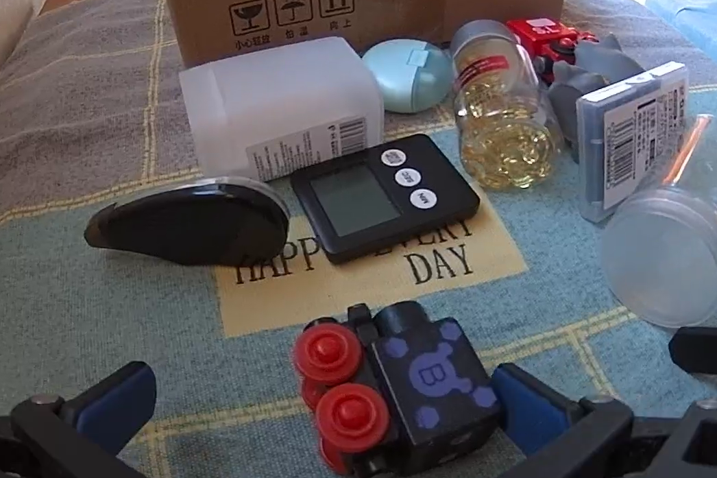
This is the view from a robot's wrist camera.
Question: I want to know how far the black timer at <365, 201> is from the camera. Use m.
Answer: About 0.209m

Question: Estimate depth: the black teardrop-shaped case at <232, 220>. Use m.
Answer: About 0.182m

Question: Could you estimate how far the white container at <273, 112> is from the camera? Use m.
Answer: About 0.205m

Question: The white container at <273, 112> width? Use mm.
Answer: About 81mm

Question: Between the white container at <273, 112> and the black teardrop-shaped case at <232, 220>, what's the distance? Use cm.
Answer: About 5.2cm

